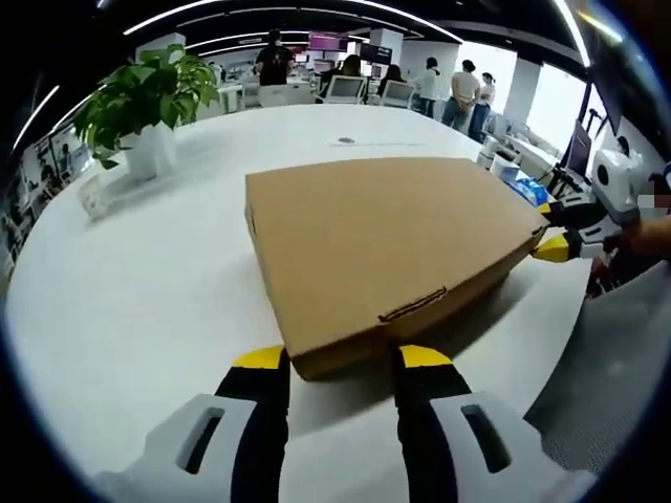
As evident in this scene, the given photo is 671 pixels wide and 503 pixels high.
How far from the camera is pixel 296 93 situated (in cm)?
233.8

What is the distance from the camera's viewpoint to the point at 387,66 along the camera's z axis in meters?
2.785

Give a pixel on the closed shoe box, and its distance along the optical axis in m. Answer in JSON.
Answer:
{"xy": [383, 242], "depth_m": 0.124}

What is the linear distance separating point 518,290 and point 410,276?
23.2 cm

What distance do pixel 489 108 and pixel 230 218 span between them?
4.189 m

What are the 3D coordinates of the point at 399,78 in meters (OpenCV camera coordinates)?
(0.798, -2.415, 2.363)

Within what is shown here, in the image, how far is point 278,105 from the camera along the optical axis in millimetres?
2243

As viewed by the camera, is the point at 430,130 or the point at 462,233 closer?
the point at 462,233

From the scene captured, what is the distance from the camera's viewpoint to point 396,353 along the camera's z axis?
0.097 metres

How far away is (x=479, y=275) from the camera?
0.118 metres

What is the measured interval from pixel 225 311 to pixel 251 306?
2.5 cm

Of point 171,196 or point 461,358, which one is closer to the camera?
point 461,358

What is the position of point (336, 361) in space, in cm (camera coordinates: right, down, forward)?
(-0.4, 5.4, 9.7)

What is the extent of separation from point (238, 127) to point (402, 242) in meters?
0.704

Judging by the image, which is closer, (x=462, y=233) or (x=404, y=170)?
(x=462, y=233)

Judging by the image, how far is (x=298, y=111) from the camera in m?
0.746

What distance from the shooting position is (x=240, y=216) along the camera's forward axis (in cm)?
27.1

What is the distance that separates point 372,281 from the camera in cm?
10.5
